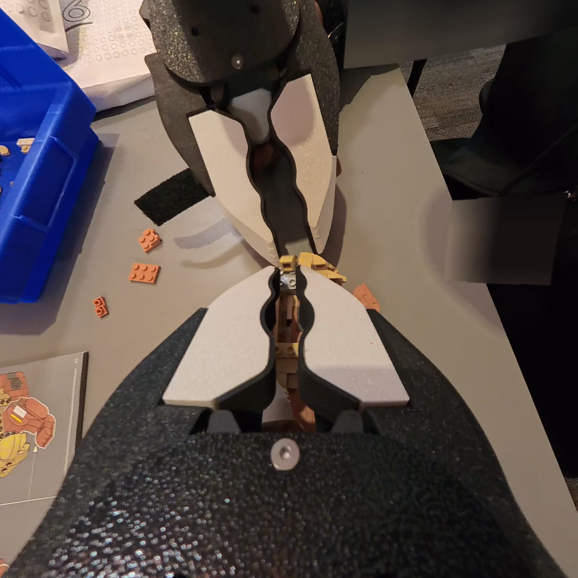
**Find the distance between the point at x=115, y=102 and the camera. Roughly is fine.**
27 cm, roughly.

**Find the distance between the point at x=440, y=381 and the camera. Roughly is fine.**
7 cm, roughly.

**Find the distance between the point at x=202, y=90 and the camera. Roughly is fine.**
13 cm, roughly.

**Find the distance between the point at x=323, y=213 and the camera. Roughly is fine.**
14 cm, roughly.

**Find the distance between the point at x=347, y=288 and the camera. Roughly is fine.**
19 cm, roughly.

